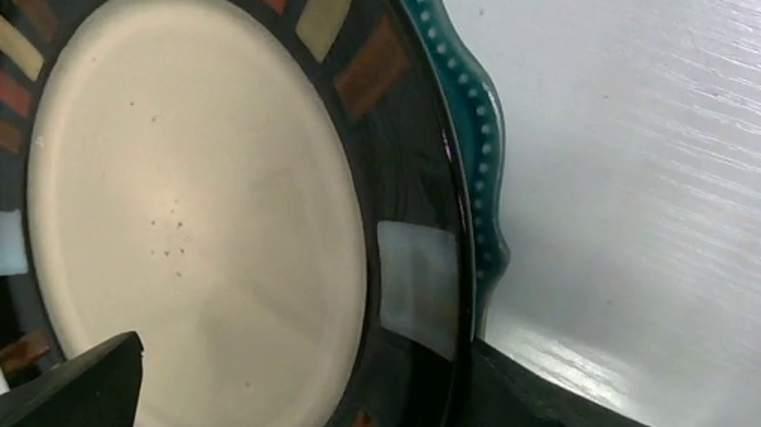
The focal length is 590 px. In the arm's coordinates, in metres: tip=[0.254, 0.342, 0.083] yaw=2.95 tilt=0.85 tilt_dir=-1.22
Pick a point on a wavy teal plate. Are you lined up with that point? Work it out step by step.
Wavy teal plate: at (484, 159)
Spot straight below the gripper: (325, 327)
Offset right in the picture ~ 0.041 m
Offset up in the picture ~ 0.046 m
Picture right, in the arm's axes = (cos(yaw), sin(yaw)) = (cos(2.95), sin(2.95)) = (-0.982, 0.190)
Picture up, in the arm's axes = (-sin(yaw), cos(yaw)) = (-0.190, -0.982)
Move = offset right * picture right + offset up * picture up = 0.041 * (-0.982, 0.190) + 0.046 * (-0.190, -0.982) = (-0.049, -0.037) m
New position = tip + move = (0.254, 0.342) + (-0.049, -0.037) = (0.205, 0.305) m
Length of the move = sqrt((-0.049)**2 + (-0.037)**2) = 0.061 m
Lined up (within 0.02 m)? 0.061 >= 0.02, so no
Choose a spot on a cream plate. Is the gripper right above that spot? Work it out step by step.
Cream plate: at (196, 226)
Spot straight below the gripper: (325, 327)
Offset right in the picture ~ -0.050 m
Offset up in the picture ~ 0.026 m
Picture right, in the arm's axes = (cos(yaw), sin(yaw)) = (cos(2.95), sin(2.95)) = (-0.982, 0.190)
Picture up, in the arm's axes = (-sin(yaw), cos(yaw)) = (-0.190, -0.982)
Move = offset right * picture right + offset up * picture up = -0.050 * (-0.982, 0.190) + 0.026 * (-0.190, -0.982) = (0.044, -0.035) m
New position = tip + move = (0.254, 0.342) + (0.044, -0.035) = (0.298, 0.307) m
Length of the move = sqrt(0.044**2 + (-0.035)**2) = 0.056 m
Lined up (within 0.02 m)? 0.056 >= 0.02, so no
